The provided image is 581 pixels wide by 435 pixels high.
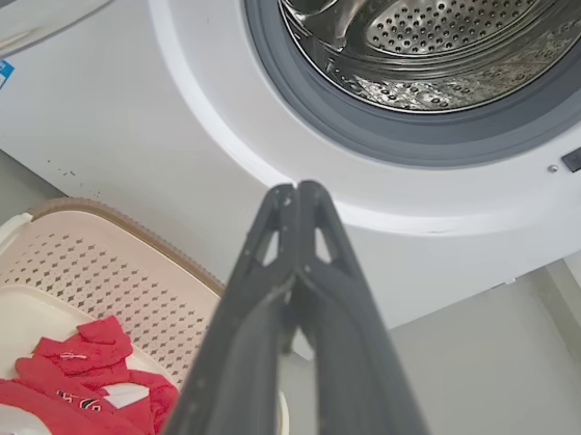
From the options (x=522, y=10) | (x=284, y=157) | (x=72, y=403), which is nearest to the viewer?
(x=72, y=403)

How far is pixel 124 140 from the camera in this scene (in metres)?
0.53

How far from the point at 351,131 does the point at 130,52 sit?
0.22m

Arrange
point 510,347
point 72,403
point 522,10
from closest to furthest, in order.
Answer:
point 72,403 < point 522,10 < point 510,347

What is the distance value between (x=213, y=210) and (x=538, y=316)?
1.35 meters

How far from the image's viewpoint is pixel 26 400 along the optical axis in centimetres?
39.5

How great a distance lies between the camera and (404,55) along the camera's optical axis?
802 mm

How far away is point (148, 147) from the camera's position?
0.53 m

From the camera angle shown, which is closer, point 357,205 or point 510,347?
point 357,205

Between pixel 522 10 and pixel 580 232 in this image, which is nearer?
pixel 580 232

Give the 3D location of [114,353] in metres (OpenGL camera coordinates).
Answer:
(-0.182, -0.141, -0.548)

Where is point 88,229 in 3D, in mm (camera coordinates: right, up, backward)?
(-194, -12, -500)

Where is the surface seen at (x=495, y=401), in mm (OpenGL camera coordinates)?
(455, -410, -1161)

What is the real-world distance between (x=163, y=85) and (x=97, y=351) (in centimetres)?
27.6

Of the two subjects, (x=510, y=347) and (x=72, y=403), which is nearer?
(x=72, y=403)

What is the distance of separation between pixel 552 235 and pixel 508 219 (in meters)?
0.05

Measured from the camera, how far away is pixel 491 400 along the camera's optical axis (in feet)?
3.79

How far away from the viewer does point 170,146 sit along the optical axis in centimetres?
52.5

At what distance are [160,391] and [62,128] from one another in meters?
0.30

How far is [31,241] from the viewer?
0.48 m

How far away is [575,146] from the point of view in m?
0.47

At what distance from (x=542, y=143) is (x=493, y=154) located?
0.05 metres

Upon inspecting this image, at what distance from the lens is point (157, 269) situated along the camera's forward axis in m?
0.54
